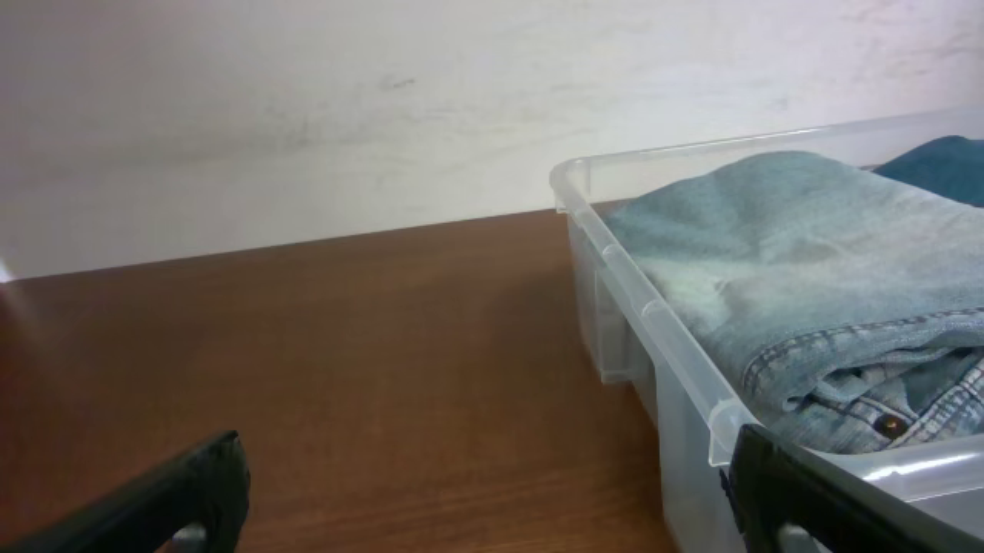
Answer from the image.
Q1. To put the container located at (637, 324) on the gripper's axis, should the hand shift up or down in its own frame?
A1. down

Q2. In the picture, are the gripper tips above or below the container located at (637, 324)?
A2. below

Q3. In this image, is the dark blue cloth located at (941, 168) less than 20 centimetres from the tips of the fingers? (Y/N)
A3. N

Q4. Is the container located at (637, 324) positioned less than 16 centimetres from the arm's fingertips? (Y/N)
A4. Y

